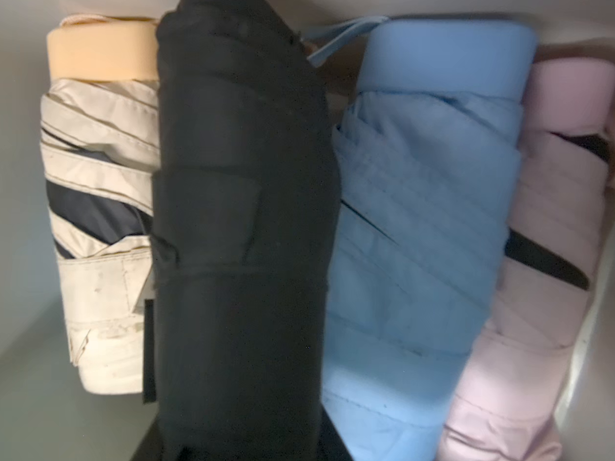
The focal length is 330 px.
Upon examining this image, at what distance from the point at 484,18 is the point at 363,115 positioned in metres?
0.051

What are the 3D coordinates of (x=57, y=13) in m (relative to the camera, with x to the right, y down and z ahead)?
(-0.108, -0.089, 0.120)

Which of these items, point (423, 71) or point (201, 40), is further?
point (423, 71)

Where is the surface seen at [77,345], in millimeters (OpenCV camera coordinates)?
(-105, 50, 134)

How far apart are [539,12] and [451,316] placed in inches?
3.87

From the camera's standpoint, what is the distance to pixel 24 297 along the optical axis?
0.508 ft

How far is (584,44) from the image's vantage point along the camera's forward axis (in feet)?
0.452

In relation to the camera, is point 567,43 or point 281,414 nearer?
point 281,414

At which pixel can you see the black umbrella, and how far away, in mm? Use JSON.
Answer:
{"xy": [240, 211], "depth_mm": 63}

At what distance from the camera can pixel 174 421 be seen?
5.9 cm

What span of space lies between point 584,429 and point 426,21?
15.8cm

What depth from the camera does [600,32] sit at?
5.32 inches

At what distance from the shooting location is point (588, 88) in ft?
0.430

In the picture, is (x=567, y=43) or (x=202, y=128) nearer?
(x=202, y=128)

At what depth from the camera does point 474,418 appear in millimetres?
144

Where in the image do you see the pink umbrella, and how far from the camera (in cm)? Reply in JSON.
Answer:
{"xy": [538, 282], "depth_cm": 13.6}

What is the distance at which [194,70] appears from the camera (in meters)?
0.066

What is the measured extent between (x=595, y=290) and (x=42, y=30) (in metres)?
0.260

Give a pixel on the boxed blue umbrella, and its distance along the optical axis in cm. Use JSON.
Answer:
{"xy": [423, 257], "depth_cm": 12.1}

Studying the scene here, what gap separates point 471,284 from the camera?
0.123 meters

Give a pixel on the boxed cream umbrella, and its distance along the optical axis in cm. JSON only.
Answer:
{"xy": [103, 230], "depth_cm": 12.6}
